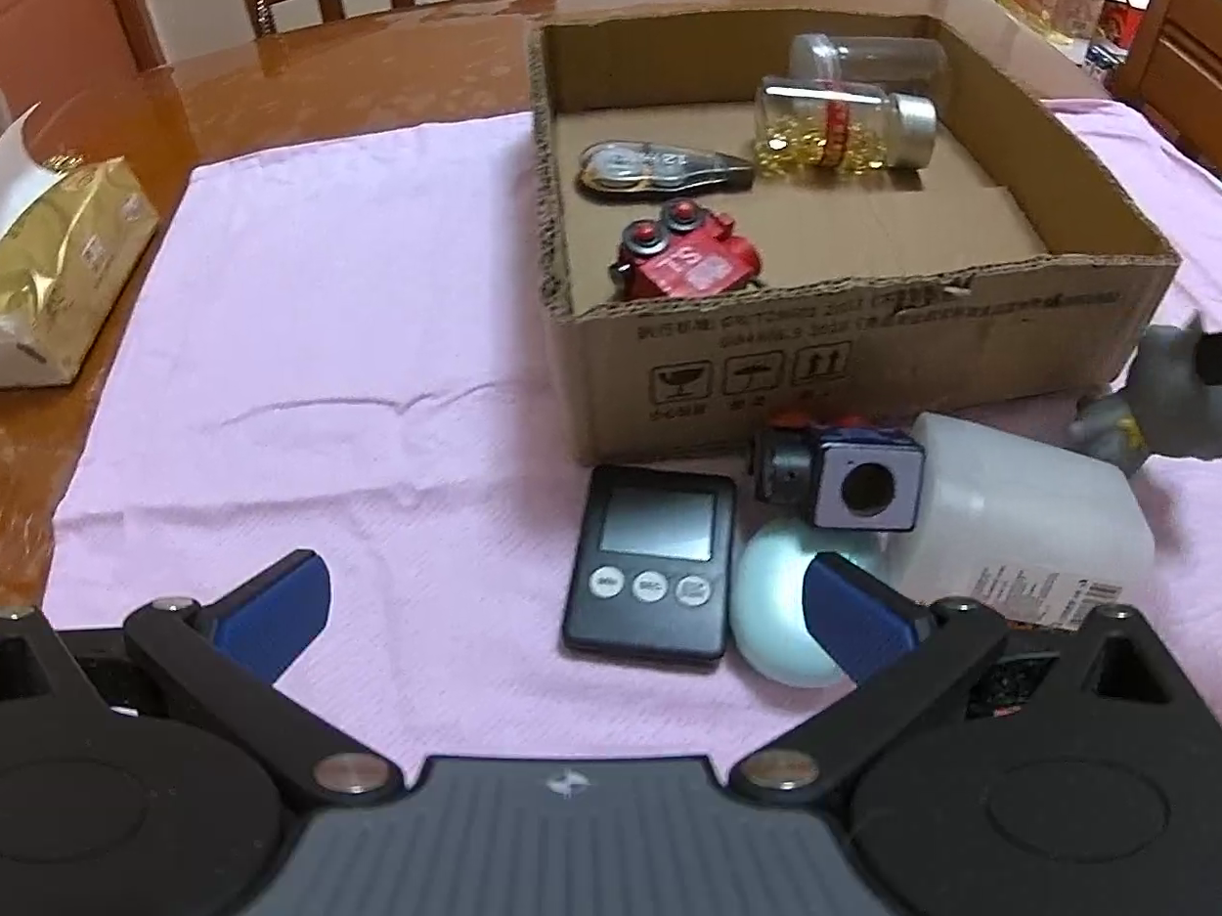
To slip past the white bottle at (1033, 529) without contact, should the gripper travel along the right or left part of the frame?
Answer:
left
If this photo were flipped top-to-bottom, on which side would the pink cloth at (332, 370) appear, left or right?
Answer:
left
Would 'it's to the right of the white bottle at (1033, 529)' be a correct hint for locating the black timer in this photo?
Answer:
no
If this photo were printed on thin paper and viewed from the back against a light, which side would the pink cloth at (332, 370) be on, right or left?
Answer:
right
